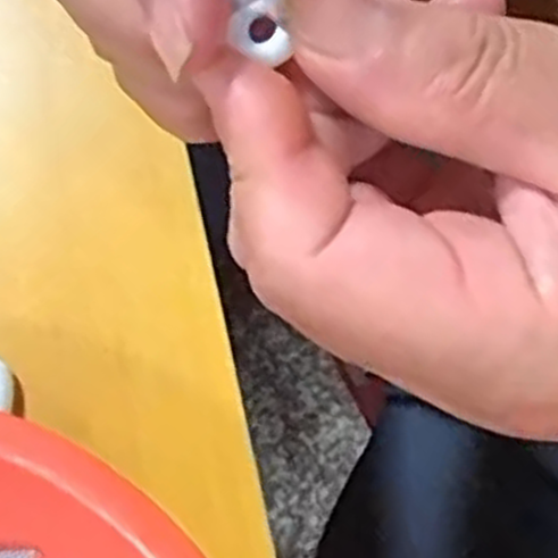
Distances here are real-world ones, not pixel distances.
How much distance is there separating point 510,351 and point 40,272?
0.456 ft

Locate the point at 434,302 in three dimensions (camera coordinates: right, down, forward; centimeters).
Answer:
(2.1, 0.3, 12.9)

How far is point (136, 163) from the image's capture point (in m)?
0.24

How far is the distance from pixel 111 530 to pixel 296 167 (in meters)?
0.10

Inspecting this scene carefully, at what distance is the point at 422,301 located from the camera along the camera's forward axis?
0.13m

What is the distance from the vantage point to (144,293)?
23.3 cm

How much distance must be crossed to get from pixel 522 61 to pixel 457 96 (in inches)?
0.43

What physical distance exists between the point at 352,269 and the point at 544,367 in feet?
0.10

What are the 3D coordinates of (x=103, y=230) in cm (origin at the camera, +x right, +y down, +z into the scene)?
(-4.6, -1.3, 23.8)

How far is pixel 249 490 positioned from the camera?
0.724ft

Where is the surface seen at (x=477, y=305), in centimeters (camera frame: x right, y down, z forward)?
(2.7, 0.3, 12.9)

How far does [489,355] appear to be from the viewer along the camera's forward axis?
0.426 feet

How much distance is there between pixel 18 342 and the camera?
0.23m

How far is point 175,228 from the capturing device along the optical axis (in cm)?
23.7

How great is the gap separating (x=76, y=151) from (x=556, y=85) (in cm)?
14.8

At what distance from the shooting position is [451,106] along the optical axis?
0.13 metres

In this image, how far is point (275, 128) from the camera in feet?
0.44
